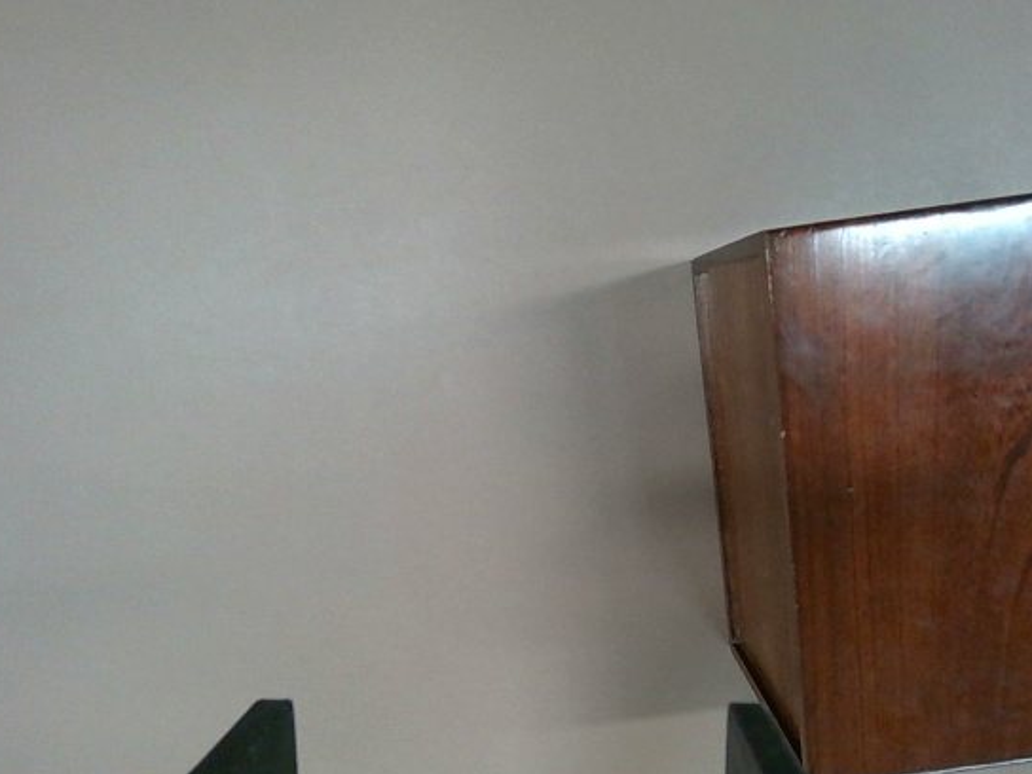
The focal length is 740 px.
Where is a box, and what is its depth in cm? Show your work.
Pixel: (968, 494)
Endpoints: (922, 212), (979, 761)
Span in pixels = sqrt((979 - 922)^2 + (761 - 212)^2) = 552 px
Physical span ≈ 33.5 cm
Distance = focal length * physical span / span in pixels = 740 * 33.5 / 552 = 44.9 cm
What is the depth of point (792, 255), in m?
0.399
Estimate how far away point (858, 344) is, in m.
0.410
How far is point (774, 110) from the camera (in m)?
0.584
